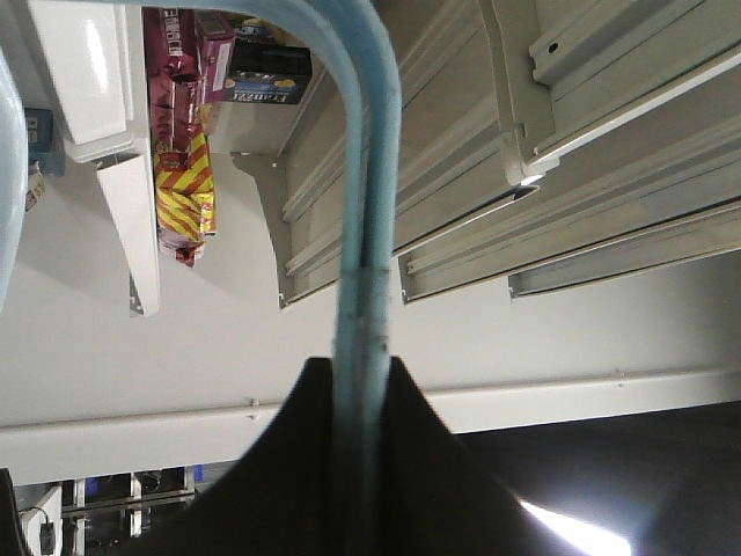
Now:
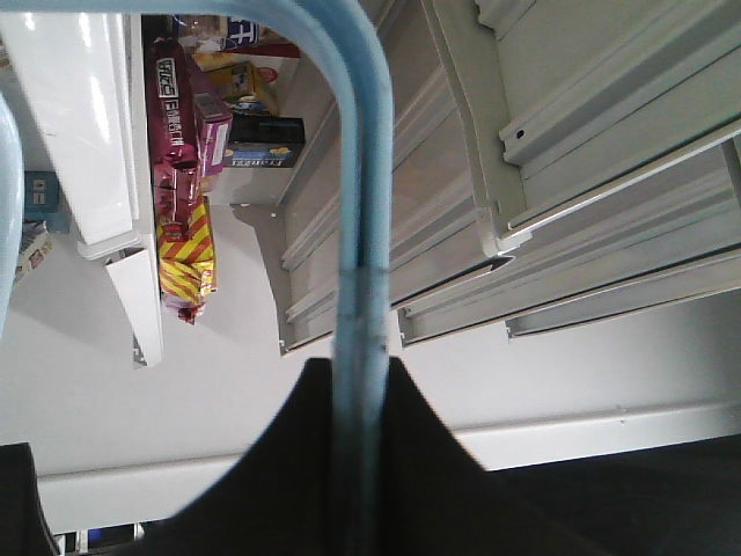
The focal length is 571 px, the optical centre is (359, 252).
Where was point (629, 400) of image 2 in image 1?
[627, 364]
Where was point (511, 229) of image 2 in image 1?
[537, 154]
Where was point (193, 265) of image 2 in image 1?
[193, 197]
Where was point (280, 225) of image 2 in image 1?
[281, 176]
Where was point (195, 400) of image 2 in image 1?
[192, 350]
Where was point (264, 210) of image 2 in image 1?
[265, 159]
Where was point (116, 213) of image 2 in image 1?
[108, 106]
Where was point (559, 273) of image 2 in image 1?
[572, 224]
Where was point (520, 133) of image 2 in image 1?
[553, 47]
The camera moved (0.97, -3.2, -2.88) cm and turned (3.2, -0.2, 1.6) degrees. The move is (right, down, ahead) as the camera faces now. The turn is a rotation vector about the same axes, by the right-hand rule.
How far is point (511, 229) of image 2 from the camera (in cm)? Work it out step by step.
Same point in image 1: (537, 154)
Lens distortion: small
With the camera's turn undone = (537, 154) rotated by (-3.2, 0.2, -1.6) degrees = (535, 182)
Shift in y = 182 - 229 = -47 px
Pixels from centre = 182 - 252 = -70 px
Depth = (focal length · move down - pixels from centre · move ahead) / shift = (571 · (-3.2) - (-70) · (-2.88)) / (-47) = (-1827.2 - 201.6) / (-47) = -2028.8 / (-47) = 43.2 cm
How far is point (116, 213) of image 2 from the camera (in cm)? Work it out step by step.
Same point in image 1: (108, 106)
Lens distortion: small
With the camera's turn undone = (108, 106) rotated by (-3.2, 0.2, -1.6) degrees = (110, 147)
Shift in y = 147 - 213 = -66 px
Pixels from centre = 147 - 252 = -105 px
Depth = (focal length · move down - pixels from centre · move ahead) / shift = (571 · (-3.2) - (-105) · (-2.88)) / (-66) = (-1827.2 - 302.4) / (-66) = -2129.6 / (-66) = 32.3 cm
